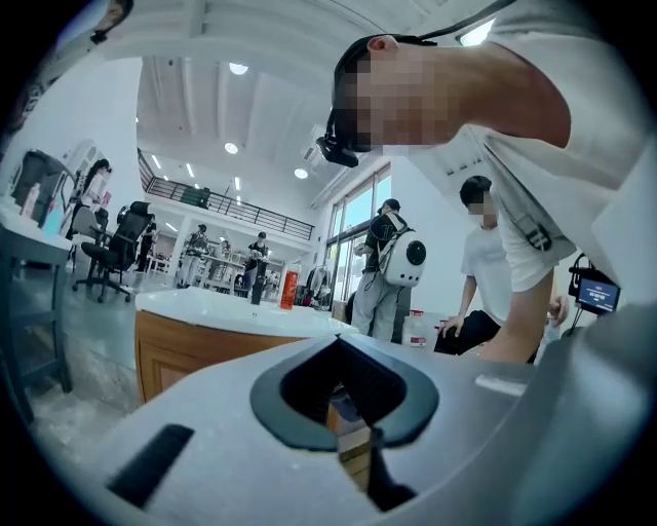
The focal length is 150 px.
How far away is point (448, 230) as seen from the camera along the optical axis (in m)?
2.059

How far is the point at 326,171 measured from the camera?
229.76 inches

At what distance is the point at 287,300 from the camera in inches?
27.63

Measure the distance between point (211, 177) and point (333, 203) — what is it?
5.935 m

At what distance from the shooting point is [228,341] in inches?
11.47

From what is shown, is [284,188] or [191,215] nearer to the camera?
[191,215]

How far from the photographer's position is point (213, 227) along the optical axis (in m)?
5.507

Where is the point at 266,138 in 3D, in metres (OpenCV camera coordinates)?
(-2.720, -5.072, 5.089)

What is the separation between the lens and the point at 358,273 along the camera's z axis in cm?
434.1

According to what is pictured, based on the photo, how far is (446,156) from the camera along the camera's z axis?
170.5 centimetres

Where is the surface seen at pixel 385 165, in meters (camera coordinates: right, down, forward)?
(1.717, -3.089, 4.405)

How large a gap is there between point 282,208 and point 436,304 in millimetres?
7175

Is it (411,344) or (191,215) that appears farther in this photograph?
(191,215)

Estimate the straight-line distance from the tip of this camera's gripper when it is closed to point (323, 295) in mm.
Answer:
5158

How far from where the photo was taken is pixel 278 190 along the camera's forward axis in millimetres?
6878

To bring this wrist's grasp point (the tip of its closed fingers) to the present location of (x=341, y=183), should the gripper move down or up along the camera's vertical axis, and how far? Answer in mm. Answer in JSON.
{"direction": "up", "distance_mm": 3065}

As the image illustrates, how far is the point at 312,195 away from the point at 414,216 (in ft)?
20.001

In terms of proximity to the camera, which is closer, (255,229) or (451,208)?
(451,208)

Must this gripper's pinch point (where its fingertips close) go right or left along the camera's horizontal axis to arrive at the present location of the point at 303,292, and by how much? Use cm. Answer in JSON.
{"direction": "left", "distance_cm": 114.0}

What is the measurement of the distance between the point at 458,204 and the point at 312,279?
15.276ft

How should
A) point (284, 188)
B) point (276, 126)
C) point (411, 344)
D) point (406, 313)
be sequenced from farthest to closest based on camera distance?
1. point (284, 188)
2. point (276, 126)
3. point (406, 313)
4. point (411, 344)

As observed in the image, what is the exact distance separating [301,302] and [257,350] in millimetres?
5636

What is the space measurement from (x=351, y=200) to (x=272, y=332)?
611.9 centimetres

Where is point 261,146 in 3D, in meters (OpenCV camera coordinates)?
(-3.127, -5.048, 5.520)

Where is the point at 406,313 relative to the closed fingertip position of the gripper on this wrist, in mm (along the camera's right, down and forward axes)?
(978, 656, 1790)

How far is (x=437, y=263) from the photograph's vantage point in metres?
2.132

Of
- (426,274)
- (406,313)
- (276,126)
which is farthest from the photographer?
(276,126)
